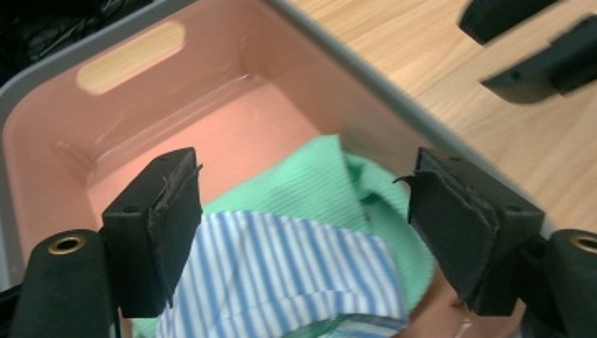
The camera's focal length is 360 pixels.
distance camera pixel [518, 116]
0.261 meters

Need to know the nearer one: the pink bin at [37, 121] or pixel [14, 22].
The pink bin at [37, 121]

distance camera pixel [498, 109]
0.266 meters

Is pixel [510, 88] nearer the camera than pixel [188, 127] is? Reply YES or NO.
YES

I need to know which of pixel [355, 243] and pixel [520, 274] is farther from the camera.
Pixel [355, 243]

Using depth, how far is pixel [355, 243] from the pink bin at [37, 121]?
0.224 meters

How far would I have to move to get from pixel [510, 88] to pixel [188, 127] in a straight line?
0.231 meters

